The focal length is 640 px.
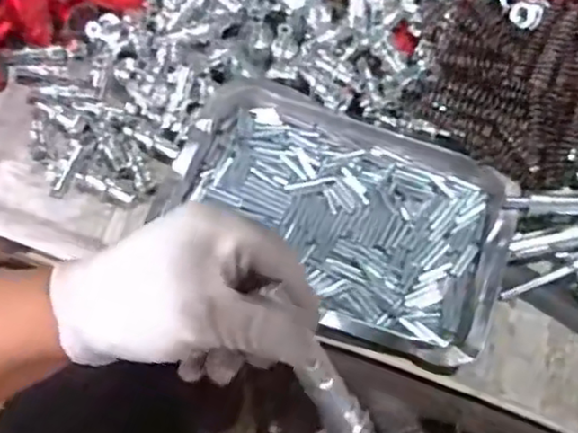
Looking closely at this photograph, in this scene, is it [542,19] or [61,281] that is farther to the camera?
[542,19]

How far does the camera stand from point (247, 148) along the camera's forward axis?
1.727 ft

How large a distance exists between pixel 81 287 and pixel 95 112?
26.4cm

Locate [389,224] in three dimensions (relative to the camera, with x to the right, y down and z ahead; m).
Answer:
(0.079, 0.006, 0.506)

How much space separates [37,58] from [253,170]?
8.50 inches

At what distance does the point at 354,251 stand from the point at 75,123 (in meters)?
0.25

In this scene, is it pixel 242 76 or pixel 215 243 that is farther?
pixel 242 76

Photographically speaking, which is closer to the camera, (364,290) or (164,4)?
(364,290)

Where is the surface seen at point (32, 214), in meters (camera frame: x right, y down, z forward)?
(-0.199, -0.002, 0.506)

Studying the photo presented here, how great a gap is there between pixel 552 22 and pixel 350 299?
0.862 feet

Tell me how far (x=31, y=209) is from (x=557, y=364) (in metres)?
0.41

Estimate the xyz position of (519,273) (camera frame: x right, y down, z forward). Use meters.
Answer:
(0.183, 0.046, 0.509)

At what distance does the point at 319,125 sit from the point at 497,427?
10.59 inches

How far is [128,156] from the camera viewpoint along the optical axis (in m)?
0.52

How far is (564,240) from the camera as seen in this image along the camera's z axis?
48.7 centimetres

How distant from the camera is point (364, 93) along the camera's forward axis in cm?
52.6

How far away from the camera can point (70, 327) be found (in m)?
0.30

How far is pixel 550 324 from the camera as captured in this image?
475 millimetres

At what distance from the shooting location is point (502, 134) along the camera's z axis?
19.47 inches

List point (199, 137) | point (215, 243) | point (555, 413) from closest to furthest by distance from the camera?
1. point (215, 243)
2. point (555, 413)
3. point (199, 137)

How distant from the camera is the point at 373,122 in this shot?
53.2cm

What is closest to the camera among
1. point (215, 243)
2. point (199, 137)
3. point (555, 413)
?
point (215, 243)

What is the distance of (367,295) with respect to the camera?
480 millimetres
